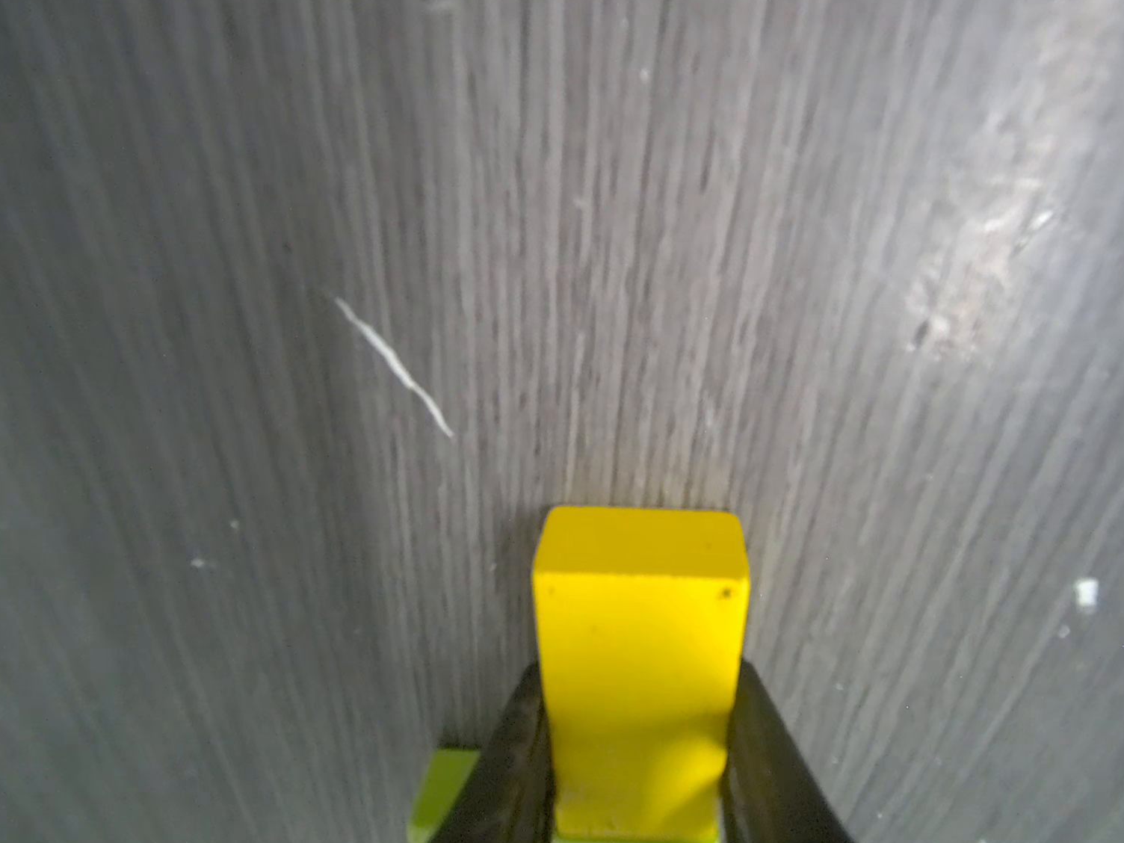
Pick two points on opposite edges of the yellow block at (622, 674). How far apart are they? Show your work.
Real size ≈ 2.8 cm
Edge pixels: (542, 671), (736, 679)
Size in the image = √((736 − 542)² + (679 − 671)²) = 194 px
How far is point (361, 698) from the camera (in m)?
0.101
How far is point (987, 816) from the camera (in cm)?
10.9
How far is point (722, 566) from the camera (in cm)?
6.7
